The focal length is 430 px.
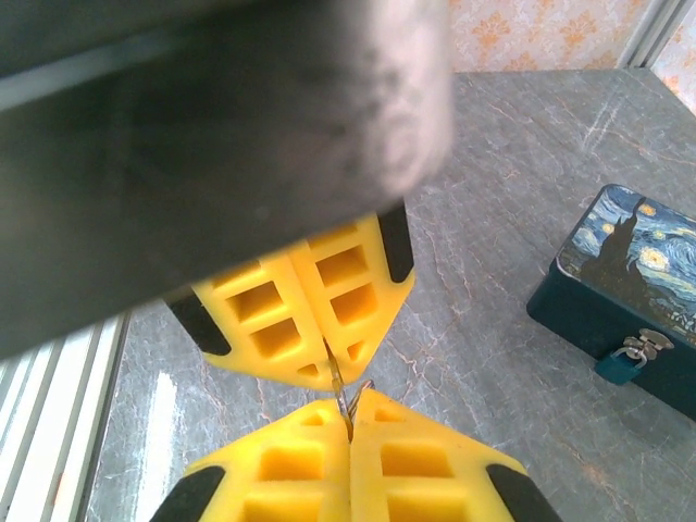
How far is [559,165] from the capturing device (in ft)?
1.681

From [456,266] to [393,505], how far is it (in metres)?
0.372

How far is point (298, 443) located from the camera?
0.072m

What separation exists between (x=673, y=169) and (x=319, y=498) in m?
0.624

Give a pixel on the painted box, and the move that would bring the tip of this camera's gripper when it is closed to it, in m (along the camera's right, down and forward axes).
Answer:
(636, 256), offset (0.227, -0.036, 0.243)

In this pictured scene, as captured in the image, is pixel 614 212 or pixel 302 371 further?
pixel 614 212

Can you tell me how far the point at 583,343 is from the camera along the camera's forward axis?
0.359 metres

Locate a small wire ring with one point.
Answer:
(363, 386)

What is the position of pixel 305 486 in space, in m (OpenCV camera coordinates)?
(-0.007, 0.032, 0.060)

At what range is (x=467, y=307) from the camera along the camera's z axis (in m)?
0.390

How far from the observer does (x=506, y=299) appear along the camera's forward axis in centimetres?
39.6

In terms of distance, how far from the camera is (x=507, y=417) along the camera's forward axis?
332mm

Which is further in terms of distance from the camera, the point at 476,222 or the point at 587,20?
the point at 587,20

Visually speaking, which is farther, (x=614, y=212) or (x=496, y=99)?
(x=496, y=99)

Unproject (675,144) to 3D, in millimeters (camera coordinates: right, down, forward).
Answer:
(420, -147, 547)

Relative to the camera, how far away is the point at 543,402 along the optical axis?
33.9 cm

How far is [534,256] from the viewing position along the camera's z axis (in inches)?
16.87

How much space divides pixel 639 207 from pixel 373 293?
1.206 ft

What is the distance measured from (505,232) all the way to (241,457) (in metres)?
0.422

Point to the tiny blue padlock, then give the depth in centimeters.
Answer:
(617,367), 33.7 centimeters
